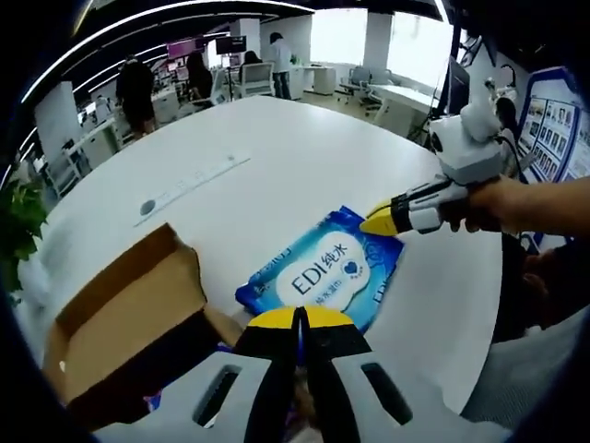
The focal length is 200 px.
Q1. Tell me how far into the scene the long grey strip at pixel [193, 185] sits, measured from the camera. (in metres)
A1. 0.340 metres

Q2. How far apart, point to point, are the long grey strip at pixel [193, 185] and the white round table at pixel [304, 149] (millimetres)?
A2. 261 millimetres

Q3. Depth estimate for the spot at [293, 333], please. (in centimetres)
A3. 8.0 centimetres

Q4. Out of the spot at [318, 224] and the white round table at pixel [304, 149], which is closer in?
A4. the spot at [318, 224]

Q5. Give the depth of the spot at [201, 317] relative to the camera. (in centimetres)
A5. 11.2 centimetres

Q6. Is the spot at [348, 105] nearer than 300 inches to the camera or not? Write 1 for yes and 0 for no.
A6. 1

